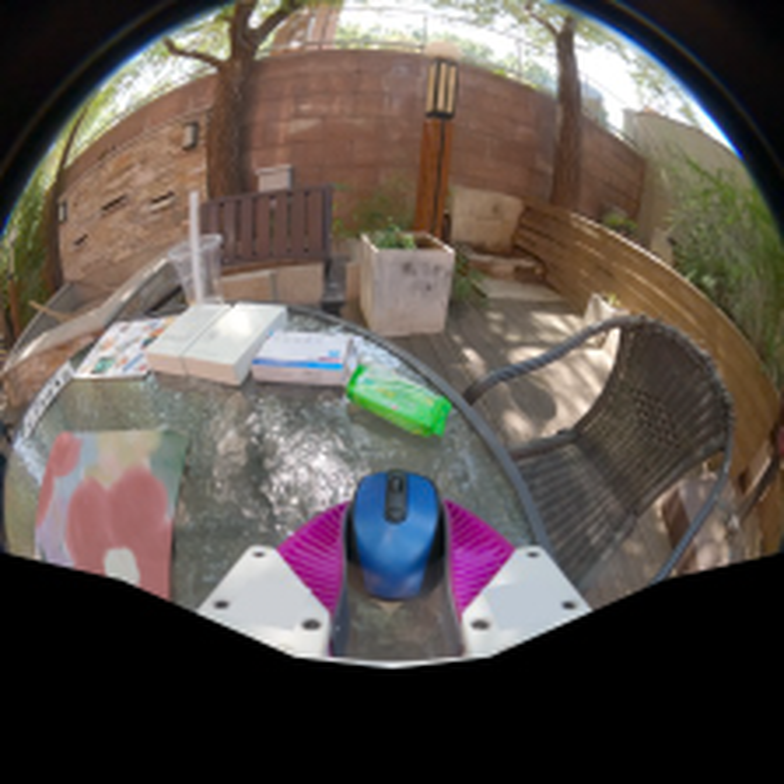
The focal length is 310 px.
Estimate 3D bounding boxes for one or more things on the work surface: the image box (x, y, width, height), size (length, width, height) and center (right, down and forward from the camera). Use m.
- green plastic packet: [346, 364, 106, 70]; [0.092, 0.042, 0.020]; [0.004, 0.010, 0.267] m

